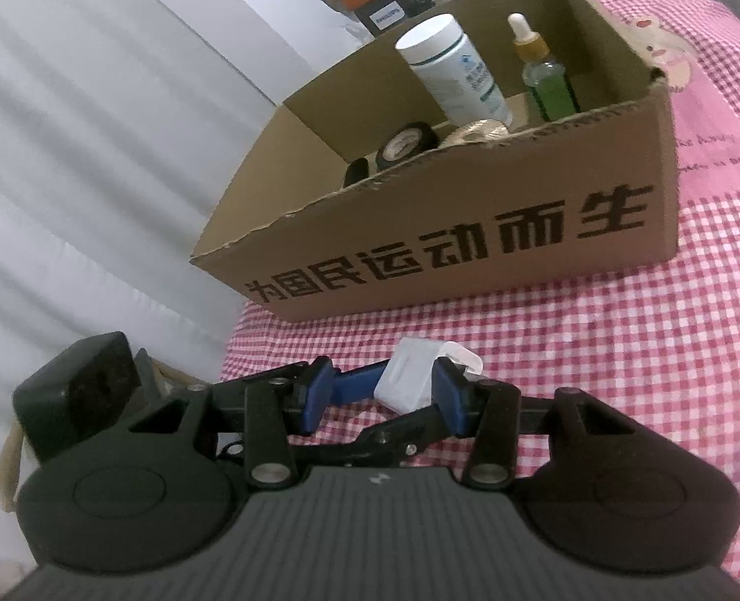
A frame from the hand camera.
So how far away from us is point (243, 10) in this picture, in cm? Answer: 99.7 cm.
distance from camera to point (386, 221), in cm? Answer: 16.7 cm.
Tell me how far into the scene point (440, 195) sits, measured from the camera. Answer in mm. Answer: 143 mm.
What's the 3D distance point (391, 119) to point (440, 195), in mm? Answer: 245 mm.
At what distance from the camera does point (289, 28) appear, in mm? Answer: 1131 mm.
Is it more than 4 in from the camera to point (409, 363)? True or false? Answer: True.
